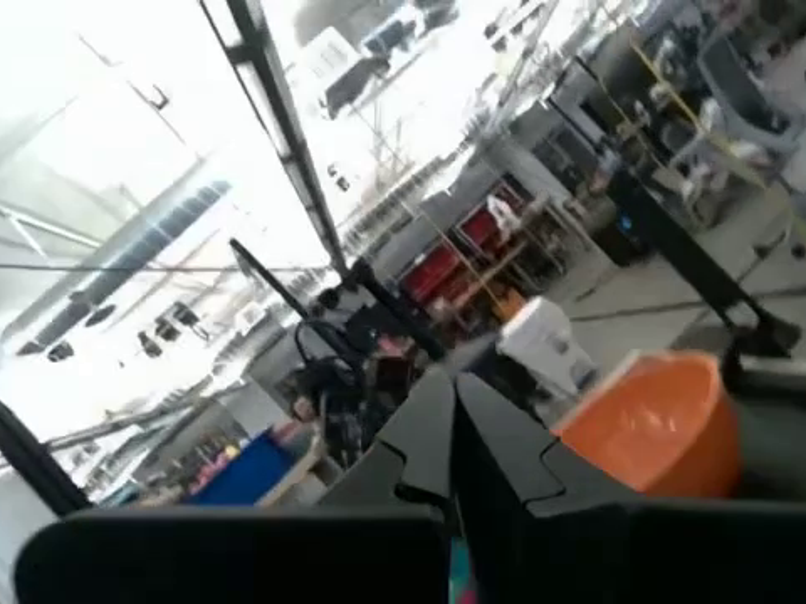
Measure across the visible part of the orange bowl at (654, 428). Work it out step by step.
True size ≈ 18.0 cm
Opposite edges: (565, 425), (736, 425)
Size in pixels = 736 − 565 = 171 px
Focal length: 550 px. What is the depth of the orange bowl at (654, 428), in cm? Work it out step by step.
Distance = focal length × true size ÷ size in pixels = 550 × 18.0 ÷ 171 = 57.9 cm
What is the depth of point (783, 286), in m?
2.60
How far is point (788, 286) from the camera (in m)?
2.57
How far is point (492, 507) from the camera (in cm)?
7.3
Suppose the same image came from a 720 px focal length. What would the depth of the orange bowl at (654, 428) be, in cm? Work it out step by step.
Distance = focal length × true size ÷ size in pixels = 720 × 18.0 ÷ 171 = 75.8 cm
